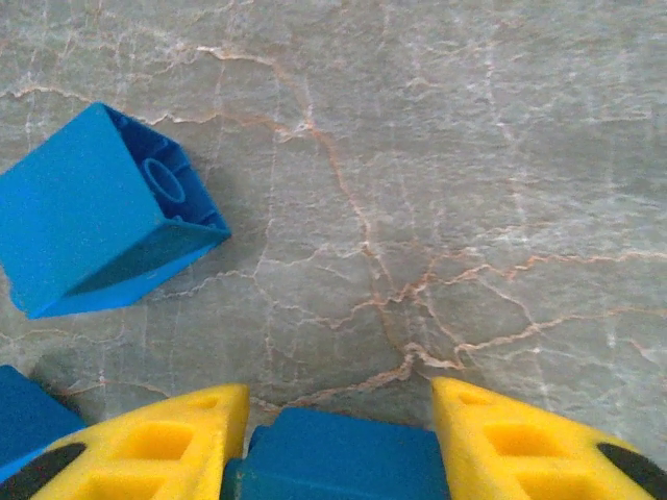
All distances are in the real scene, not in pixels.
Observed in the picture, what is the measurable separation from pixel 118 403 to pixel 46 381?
0.082ft

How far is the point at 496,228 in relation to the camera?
9.9 centimetres

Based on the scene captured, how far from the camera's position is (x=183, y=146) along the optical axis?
0.116 meters

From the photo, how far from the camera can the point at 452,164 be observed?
0.335 feet

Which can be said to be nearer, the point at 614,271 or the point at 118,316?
the point at 614,271

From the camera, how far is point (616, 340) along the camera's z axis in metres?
0.093

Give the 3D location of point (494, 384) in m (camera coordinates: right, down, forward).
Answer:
(0.038, 0.033, 0.098)

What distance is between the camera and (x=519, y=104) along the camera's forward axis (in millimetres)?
100

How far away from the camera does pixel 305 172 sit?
109 mm

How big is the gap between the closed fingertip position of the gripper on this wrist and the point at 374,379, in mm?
13

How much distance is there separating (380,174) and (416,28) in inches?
1.55

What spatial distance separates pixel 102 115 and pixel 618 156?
0.117 metres

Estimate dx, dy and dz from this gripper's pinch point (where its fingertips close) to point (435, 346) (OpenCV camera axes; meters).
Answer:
(0.024, -0.011, 0.007)

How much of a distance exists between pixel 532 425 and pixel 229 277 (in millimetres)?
79

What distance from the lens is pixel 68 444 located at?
0.063m

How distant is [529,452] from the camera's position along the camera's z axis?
7.2cm

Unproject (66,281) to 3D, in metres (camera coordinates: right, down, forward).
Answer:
(-0.057, 0.007, 0.085)

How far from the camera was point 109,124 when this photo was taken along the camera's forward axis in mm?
85

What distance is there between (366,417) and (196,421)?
0.154ft

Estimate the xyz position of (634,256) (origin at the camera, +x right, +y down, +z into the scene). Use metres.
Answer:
(0.069, 0.002, 0.093)

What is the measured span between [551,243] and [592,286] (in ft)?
0.044

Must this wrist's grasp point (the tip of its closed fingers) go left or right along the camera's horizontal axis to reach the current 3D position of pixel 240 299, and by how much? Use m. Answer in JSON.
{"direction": "left", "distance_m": 0.027}

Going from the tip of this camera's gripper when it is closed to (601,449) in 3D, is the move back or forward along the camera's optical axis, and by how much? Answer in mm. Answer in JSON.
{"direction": "back", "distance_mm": 31}
